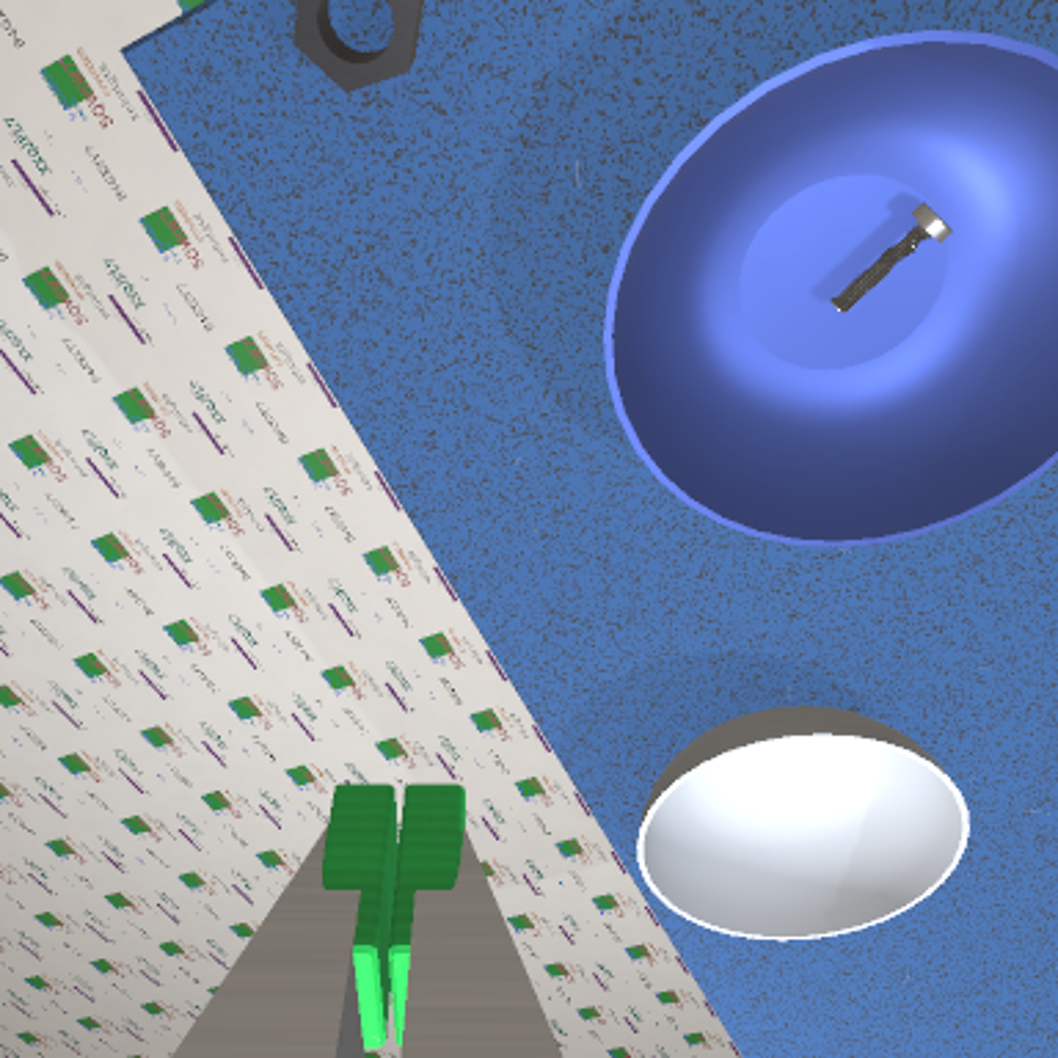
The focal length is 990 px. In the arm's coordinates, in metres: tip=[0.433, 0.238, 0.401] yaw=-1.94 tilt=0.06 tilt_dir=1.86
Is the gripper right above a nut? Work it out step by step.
Nut: at (348, 59)
Going straight down, the gripper lands at: (502, 149)
Offset right in the image ≈ -0.051 m
Offset up in the image ≈ 0.033 m
Image right, in the arm's axes = (cos(yaw), sin(yaw)) = (cos(-1.94), sin(-1.94)) = (-0.361, -0.933)
Image up, in the arm's axes = (-sin(yaw), cos(yaw)) = (0.933, -0.361)
Move = offset right × image right + offset up × image up = -0.051 × (-0.361, -0.933) + 0.033 × (0.933, -0.361) = (0.049, 0.036) m
New position = tip + move = (0.433, 0.238) + (0.049, 0.036) = (0.482, 0.274) m
Distance to move = √(0.049² + 0.036²) = 0.061 m
Lined up (within 0.02 m)? 0.061 ≥ 0.02, so no
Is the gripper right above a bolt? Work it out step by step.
Bolt: at (891, 257)
Going straight down, the gripper lands at: (502, 149)
Offset right in the image ≈ 0.144 m
Offset up in the image ≈ -0.032 m
Image right, in the arm's axes = (cos(yaw), sin(yaw)) = (cos(-1.94), sin(-1.94)) = (-0.361, -0.933)
Image up, in the arm's axes = (-sin(yaw), cos(yaw)) = (0.933, -0.361)
Move = offset right × image right + offset up × image up = 0.144 × (-0.361, -0.933) + (-0.032) × (0.933, -0.361) = (-0.082, -0.123) m
New position = tip + move = (0.433, 0.238) + (-0.082, -0.123) = (0.351, 0.115) m
Distance to move = √((-0.082)² + (-0.123)²) = 0.148 m
Lined up (within 0.02 m)? 0.148 ≥ 0.02, so no
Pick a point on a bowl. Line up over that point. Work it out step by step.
Bowl: at (932, 334)
Going straight down, the gripper lands at: (502, 149)
Offset right in the image ≈ 0.172 m
Offset up in the image ≈ -0.067 m
Image right, in the arm's axes = (cos(yaw), sin(yaw)) = (cos(-1.94), sin(-1.94)) = (-0.361, -0.933)
Image up, in the arm's axes = (-sin(yaw), cos(yaw)) = (0.933, -0.361)
Move = offset right × image right + offset up × image up = 0.172 × (-0.361, -0.933) + (-0.067) × (0.933, -0.361) = (-0.125, -0.136) m
New position = tip + move = (0.433, 0.238) + (-0.125, -0.136) = (0.308, 0.102) m
Distance to move = √((-0.125)² + (-0.136)²) = 0.185 m
Lined up already (within 0.02 m)? 0.185 ≥ 0.02, so no
